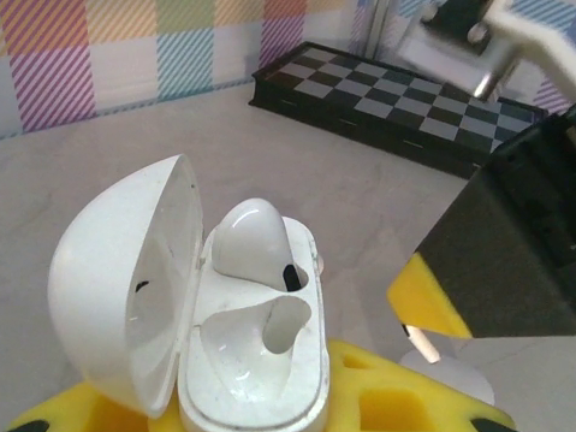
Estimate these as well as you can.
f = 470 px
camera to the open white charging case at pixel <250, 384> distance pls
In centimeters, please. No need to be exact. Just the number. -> 6
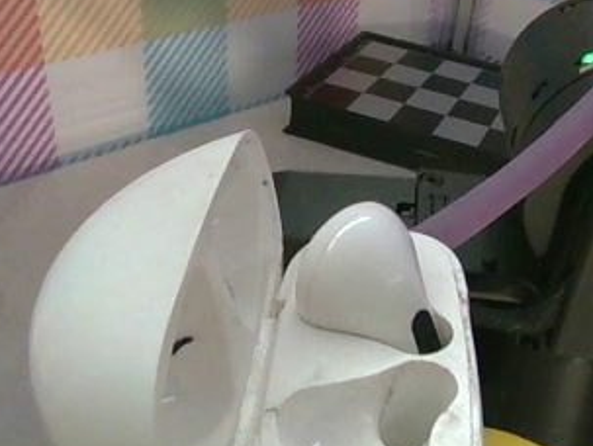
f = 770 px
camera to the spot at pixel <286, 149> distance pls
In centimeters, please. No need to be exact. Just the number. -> 68
